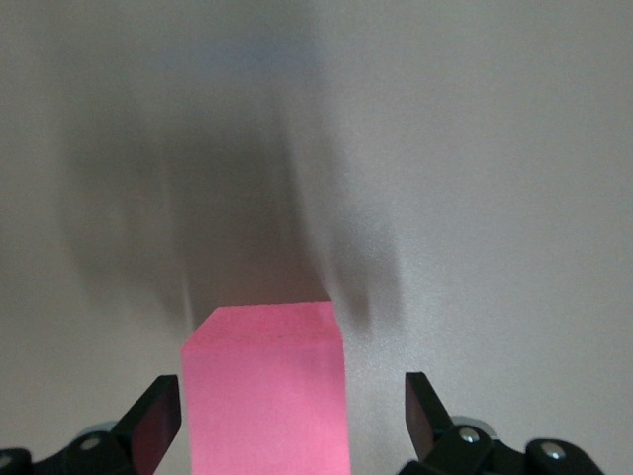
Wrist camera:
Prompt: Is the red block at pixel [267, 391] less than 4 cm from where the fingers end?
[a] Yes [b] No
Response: a

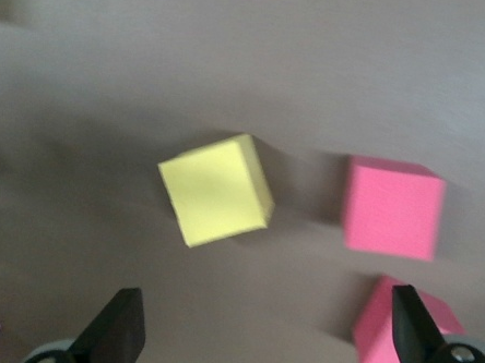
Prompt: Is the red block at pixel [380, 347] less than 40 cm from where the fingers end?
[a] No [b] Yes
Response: b

